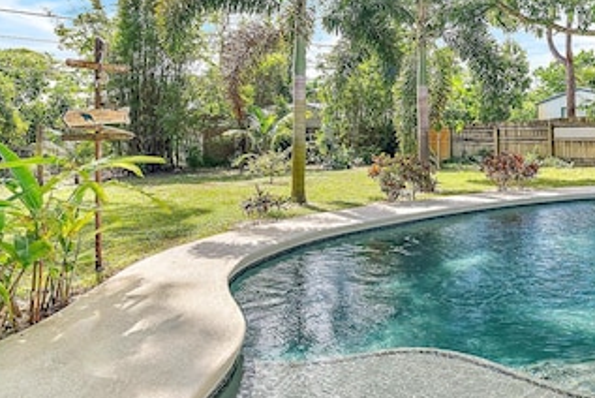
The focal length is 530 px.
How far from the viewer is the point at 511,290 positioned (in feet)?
17.5

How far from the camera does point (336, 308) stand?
5.23 meters

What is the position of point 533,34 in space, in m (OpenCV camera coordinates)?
(8.21, -5.68, 16.64)

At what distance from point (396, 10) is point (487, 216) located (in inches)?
202

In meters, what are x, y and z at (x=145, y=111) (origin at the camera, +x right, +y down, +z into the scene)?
(-4.35, -2.71, 16.91)

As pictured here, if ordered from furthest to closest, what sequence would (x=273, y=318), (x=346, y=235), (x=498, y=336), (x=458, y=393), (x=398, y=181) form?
(x=398, y=181) → (x=346, y=235) → (x=273, y=318) → (x=498, y=336) → (x=458, y=393)

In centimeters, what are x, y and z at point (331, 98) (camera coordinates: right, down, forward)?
(117, -331, 1717)

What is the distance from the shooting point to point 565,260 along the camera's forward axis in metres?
6.13

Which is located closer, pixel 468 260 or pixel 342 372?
pixel 342 372

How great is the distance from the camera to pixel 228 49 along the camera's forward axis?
17.4 m

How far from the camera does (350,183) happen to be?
13103mm

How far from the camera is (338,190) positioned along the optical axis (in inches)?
466

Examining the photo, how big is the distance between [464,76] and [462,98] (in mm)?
2406

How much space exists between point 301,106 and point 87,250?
4559 mm

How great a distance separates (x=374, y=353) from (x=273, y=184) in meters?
8.86

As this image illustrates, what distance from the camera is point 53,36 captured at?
24.3m

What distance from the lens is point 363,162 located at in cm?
1773

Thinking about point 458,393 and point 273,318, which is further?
point 273,318

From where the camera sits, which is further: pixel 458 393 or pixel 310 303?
pixel 310 303

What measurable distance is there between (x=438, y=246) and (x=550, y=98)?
26057 mm

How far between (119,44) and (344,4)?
846cm

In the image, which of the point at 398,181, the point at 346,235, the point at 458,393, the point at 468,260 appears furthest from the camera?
the point at 398,181

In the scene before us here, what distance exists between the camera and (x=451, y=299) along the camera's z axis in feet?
17.2
